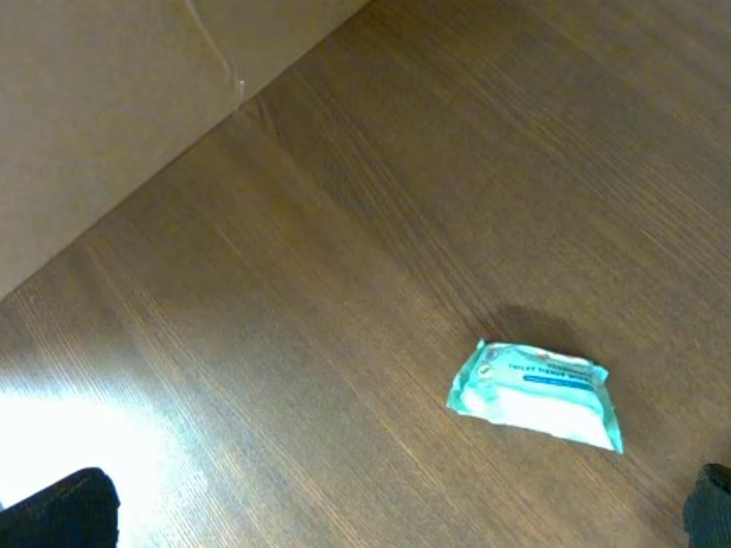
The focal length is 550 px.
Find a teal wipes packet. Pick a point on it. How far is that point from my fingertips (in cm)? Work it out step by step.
Where the fingertips would meet: pixel (416, 499), depth ≈ 9.5 cm
Teal wipes packet: pixel (531, 388), depth ≈ 39.0 cm
Ahead = object depth - fingertip depth = 39.0 - 9.5 = 29.5 cm
Right of the fingertips ≈ 7.8 cm
Down from the fingertips ≈ 2.5 cm
Total distance = sqrt(ahead^2 + right^2 + down^2) = sqrt(29.5^2 + 7.8^2 + 2.5^2) = 30.6 cm
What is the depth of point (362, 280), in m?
0.479
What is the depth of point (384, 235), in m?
0.489
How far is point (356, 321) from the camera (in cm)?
46.8
